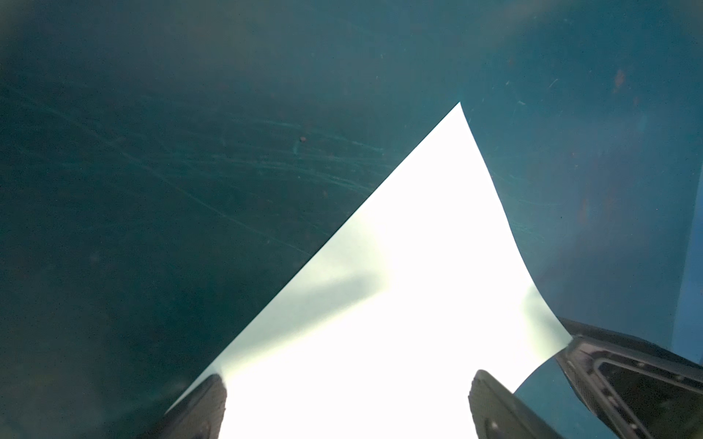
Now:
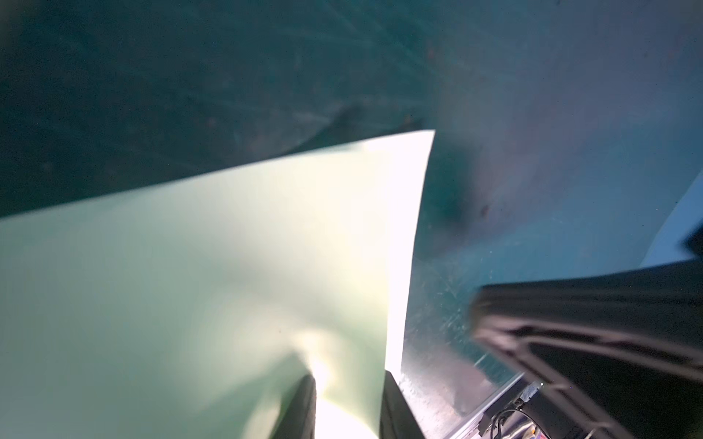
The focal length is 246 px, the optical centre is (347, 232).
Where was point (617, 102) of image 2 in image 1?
[555, 235]
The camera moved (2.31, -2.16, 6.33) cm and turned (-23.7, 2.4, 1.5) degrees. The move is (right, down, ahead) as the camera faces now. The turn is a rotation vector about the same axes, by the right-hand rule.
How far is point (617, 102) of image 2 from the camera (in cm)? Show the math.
In image 1: (555, 235)
Lens distortion: small, but non-square pixels can throw off triangulation
Depth by eye ≈ 11.9 cm
